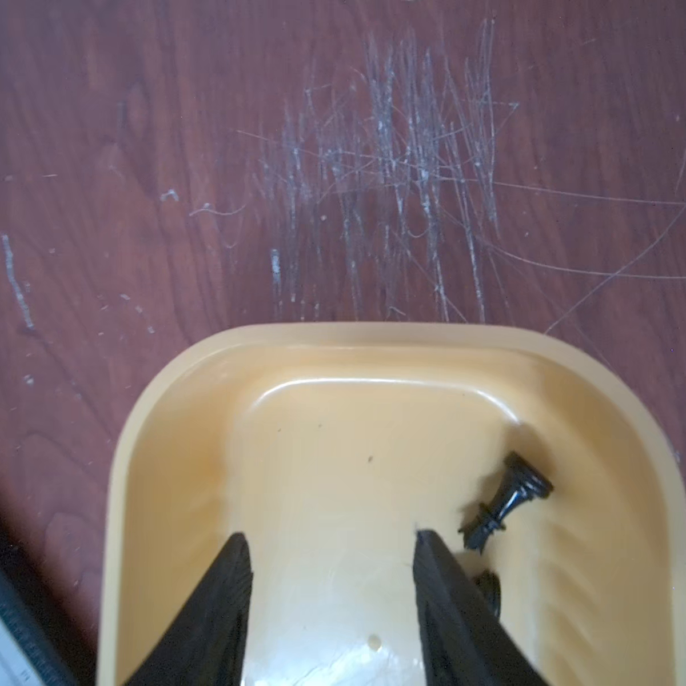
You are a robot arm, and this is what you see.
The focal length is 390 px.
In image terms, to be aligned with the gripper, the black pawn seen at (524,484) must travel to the left.
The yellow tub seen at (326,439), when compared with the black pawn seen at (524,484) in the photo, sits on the left.
